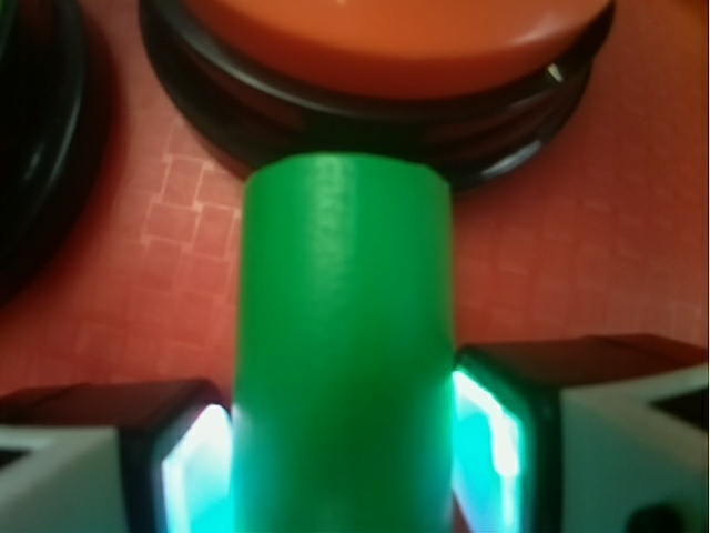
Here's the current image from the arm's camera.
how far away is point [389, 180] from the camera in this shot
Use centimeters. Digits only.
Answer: 4.7
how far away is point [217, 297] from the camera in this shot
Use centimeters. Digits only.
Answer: 6.9
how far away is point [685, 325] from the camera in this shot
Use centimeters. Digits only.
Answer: 7.0
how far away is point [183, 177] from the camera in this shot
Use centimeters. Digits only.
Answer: 7.2
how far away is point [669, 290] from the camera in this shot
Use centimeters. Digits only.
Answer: 7.0
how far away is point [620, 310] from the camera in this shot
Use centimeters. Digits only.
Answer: 7.0
